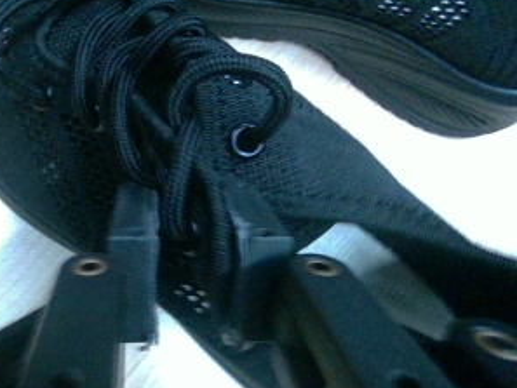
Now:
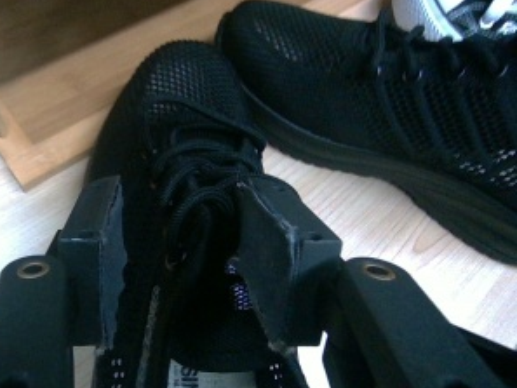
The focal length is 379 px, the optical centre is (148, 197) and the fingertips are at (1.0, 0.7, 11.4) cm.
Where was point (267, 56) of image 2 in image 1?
out of view
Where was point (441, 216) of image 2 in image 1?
[366, 83]
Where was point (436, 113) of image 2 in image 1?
out of view
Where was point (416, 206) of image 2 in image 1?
[338, 73]
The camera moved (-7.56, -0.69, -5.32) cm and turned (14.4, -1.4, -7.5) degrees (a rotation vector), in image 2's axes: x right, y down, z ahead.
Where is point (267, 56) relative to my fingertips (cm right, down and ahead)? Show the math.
Match in image 1: out of view, so can't triangulate
Depth ≈ 23.7 cm
Right of the camera = (x - centre x) · depth / focal length = (267 - 148) · 23.7 / 379 = 7.4 cm
Down from the camera = (y - centre y) · depth / focal length = (56 - 197) · 23.7 / 379 = -8.8 cm
From the fingertips = (right, down, depth) - fingertips = (7.4, -8.8, 23.7) - (1.0, 0.7, 11.4) = (6.4, -9.5, 12.3) cm
Between the fingers? no
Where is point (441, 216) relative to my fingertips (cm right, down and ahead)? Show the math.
Match in image 1: (366, 83)
Lens distortion: small
Without the rotation = (366, 83) rotated by (-14.4, 1.4, 7.5) degrees = (378, 209)
Shift in x = 378 - 441 = -63 px
Pixels from centre = 378 - 148 = 230 px
Depth = (focal length · move right - pixels from centre · move ahead) / shift = (379 · (-7.56) - 230 · (-5.32)) / (-63) = (-2865.24 - (-1223.6)) / (-63) = -1641.64 / (-63) = 26.1 cm
Right of the camera ≈ 20.4 cm
Down from the camera ≈ 1.4 cm
From the fingertips = (right, down, depth) - fingertips = (20.4, 1.4, 26.1) - (1.0, 0.7, 11.4) = (19.4, 0.7, 14.7) cm
Between the fingers? no
